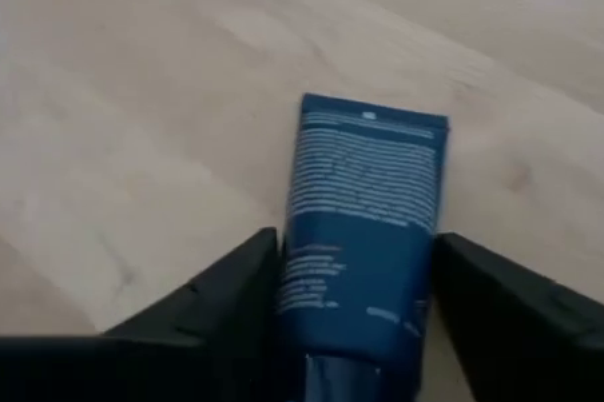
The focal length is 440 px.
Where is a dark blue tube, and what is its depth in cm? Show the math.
Position in the image: (362, 218)
Edges: (283, 250), (430, 267)
Span in pixels = √((430 − 283)² + (267 − 250)²) = 148 px
Actual span ≈ 3.1 cm
Distance = focal length × actual span ÷ span in pixels = 440 × 3.1 ÷ 148 = 9.2 cm
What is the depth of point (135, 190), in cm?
10.7
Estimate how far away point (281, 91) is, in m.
0.12
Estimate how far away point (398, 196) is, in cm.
9.5
